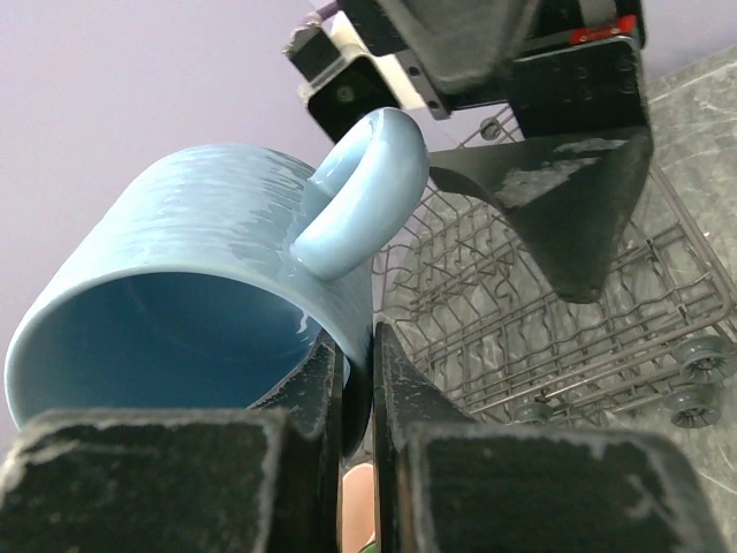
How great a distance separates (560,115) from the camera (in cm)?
18.2

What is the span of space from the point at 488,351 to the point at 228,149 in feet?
1.463

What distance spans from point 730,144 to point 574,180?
0.387 metres

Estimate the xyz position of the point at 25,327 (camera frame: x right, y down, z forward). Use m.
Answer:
(-0.076, 0.011, 0.099)

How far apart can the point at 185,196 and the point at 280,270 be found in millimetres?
37

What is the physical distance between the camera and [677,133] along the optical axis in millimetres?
489

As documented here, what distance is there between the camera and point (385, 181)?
0.101 metres

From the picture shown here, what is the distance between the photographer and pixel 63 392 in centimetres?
12.3

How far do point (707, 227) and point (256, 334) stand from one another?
0.419 m

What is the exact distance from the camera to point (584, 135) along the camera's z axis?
0.593 ft

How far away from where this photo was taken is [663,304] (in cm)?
39.4

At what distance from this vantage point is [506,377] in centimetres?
48.1

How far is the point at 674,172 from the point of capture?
0.464 m

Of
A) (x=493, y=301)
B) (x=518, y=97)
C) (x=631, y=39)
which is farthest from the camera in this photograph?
(x=493, y=301)

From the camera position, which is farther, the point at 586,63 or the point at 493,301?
the point at 493,301

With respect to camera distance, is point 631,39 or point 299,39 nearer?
point 631,39

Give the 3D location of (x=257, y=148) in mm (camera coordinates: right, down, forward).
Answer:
(-37, -44, 150)

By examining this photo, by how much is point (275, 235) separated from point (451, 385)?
0.475 meters

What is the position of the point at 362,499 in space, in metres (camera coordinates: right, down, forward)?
(-0.005, 0.226, 0.462)

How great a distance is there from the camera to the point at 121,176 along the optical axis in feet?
2.137

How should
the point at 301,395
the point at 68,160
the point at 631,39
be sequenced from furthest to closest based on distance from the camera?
the point at 68,160, the point at 631,39, the point at 301,395

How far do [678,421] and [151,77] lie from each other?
742 millimetres

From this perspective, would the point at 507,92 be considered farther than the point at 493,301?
No
